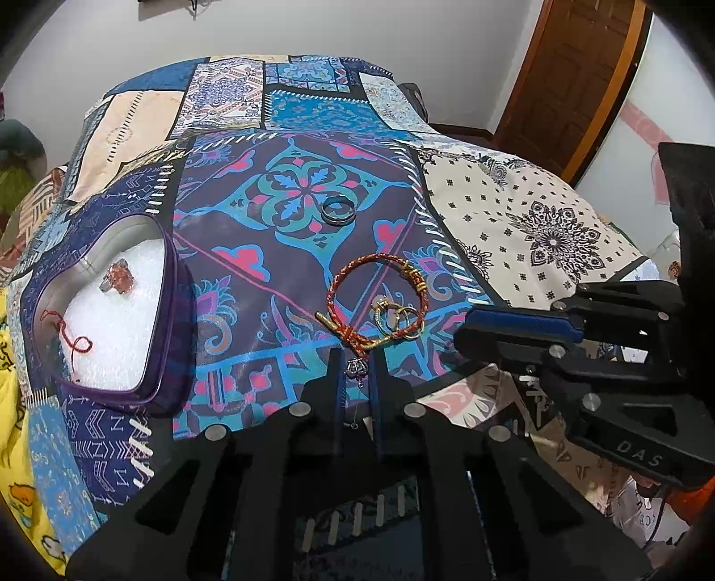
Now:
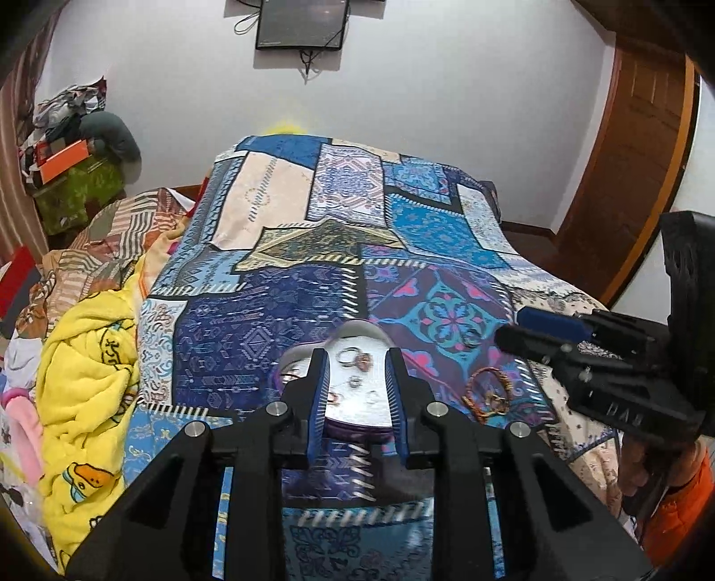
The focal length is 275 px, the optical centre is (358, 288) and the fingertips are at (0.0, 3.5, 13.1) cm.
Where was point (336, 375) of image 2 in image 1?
[95, 308]
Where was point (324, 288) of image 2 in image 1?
[132, 196]
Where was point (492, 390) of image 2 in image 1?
[387, 294]
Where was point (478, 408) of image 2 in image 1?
[356, 331]
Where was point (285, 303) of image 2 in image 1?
[83, 230]
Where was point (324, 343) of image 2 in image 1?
[83, 264]
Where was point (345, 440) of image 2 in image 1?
[124, 413]
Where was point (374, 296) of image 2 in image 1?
[187, 186]
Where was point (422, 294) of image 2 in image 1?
[257, 166]
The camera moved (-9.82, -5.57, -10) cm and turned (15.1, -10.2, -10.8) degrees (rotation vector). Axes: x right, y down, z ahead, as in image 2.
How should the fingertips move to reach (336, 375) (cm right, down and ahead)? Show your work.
Match in image 1: (95, 308)
Lens distortion: too large to triangulate
Depth ≈ 20.6 cm
Right of the camera ≈ -1.7 cm
Down from the camera ≈ 6.8 cm
From the fingertips = (right, down, depth) − fingertips = (-1.7, 6.8, 20.6) − (0.0, 3.5, 13.1) = (-1.7, 3.3, 7.5) cm
Between the fingers? no
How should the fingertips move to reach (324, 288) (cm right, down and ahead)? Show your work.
Match in image 1: (132, 196)
Lens distortion: too large to triangulate
Depth ≈ 29.9 cm
Right of the camera = (x − centre x) × depth ÷ focal length = (324 − 358) × 29.9 ÷ 275 = -3.7 cm
Down from the camera = (y − centre y) × depth ÷ focal length = (288 − 288) × 29.9 ÷ 275 = 0.0 cm
From the fingertips = (right, down, depth) − fingertips = (-3.7, 0.0, 29.9) − (0.0, 3.5, 13.1) = (-3.7, -3.5, 16.8) cm
Between the fingers? no
